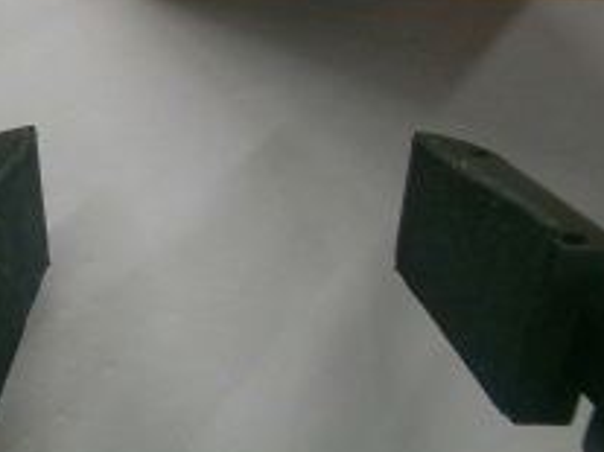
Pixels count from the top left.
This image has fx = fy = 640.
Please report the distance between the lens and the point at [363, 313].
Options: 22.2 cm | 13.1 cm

13.1 cm

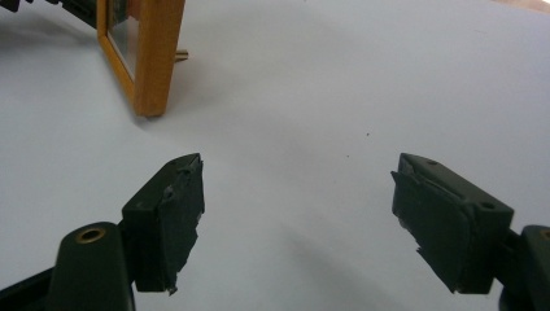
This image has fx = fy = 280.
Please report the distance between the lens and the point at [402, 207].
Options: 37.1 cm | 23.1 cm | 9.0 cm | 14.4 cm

9.0 cm

